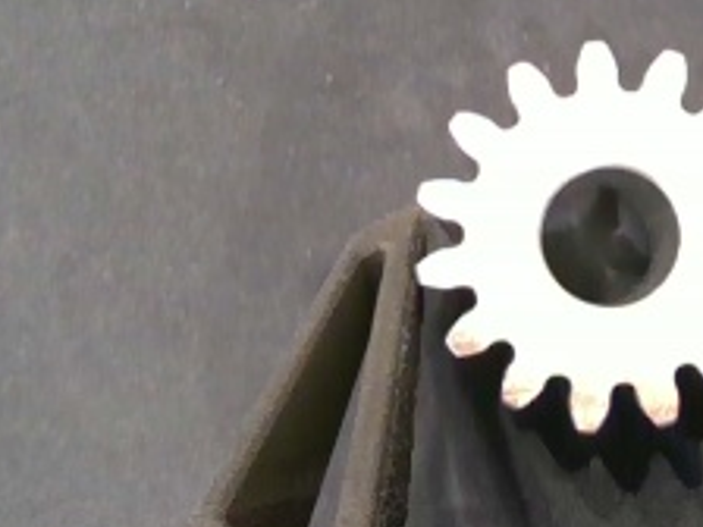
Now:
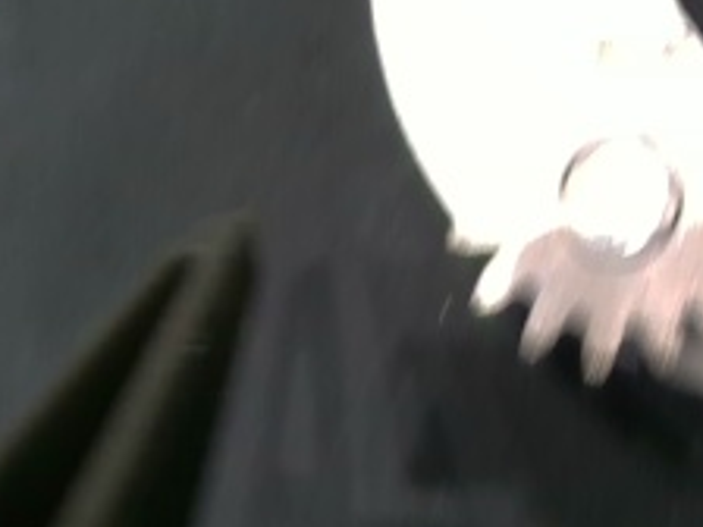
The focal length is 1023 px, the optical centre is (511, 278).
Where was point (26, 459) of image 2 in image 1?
on the gripper
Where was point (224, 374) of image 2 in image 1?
on the gripper
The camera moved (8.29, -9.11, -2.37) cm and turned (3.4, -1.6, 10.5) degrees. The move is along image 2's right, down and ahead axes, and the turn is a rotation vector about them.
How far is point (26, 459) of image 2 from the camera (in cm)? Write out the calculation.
Match in image 1: it moves with the camera, so can't triangulate
Estimated depth ≈ 8.5 cm
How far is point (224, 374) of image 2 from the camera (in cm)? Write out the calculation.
Match in image 1: it moves with the camera, so can't triangulate
Estimated depth ≈ 10.7 cm
